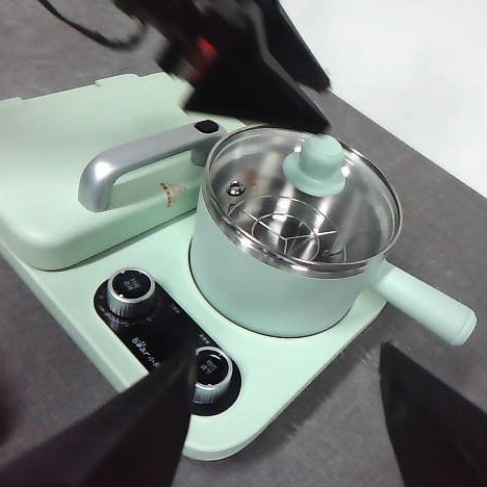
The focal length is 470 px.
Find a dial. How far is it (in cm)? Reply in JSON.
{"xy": [131, 288], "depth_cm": 33.9}
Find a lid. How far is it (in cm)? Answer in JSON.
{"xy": [282, 221], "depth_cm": 40.8}
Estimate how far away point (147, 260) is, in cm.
38.2
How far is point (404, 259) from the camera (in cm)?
55.3
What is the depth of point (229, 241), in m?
0.318
